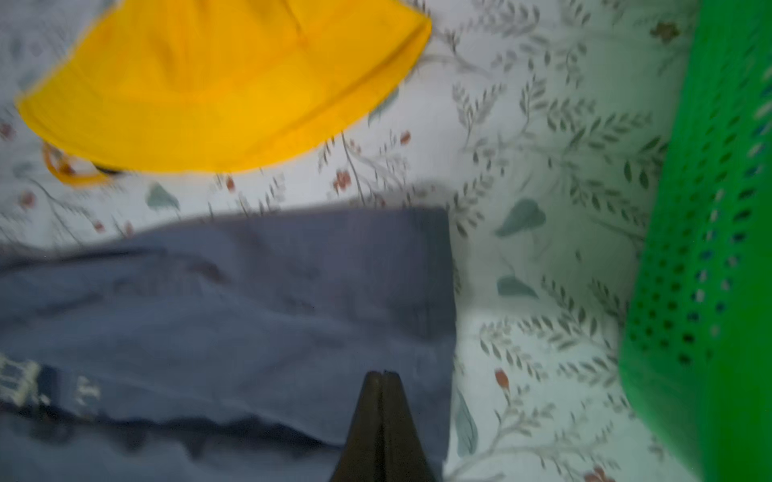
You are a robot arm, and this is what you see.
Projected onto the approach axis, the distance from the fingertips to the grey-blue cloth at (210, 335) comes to 57 mm.
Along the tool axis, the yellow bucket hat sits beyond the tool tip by 157 mm.
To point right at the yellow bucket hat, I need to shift 131 mm to the left and 92 mm up.
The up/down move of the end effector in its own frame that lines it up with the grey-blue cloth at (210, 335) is 35 mm down.
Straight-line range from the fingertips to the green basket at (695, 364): 104 mm.
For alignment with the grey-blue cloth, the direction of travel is left.
